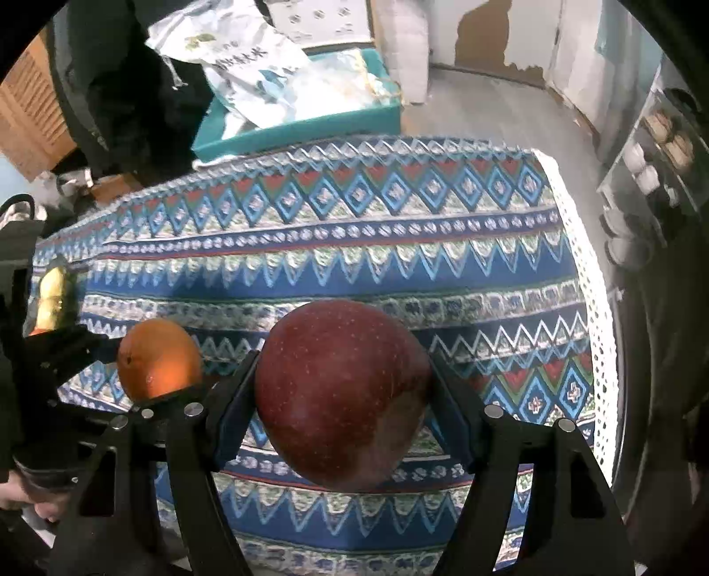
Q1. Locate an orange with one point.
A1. (157, 361)

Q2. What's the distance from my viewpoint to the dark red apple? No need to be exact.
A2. I'd estimate 3 in.

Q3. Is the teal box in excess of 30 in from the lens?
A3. nope

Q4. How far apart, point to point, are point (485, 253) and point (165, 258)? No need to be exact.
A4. Looks like 13 in.

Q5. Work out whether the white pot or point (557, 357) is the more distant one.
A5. This photo doesn't show any white pot.

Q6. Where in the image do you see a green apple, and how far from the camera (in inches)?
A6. I don't see any green apple in this image.

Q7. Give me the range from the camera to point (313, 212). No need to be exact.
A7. 10 in or so.

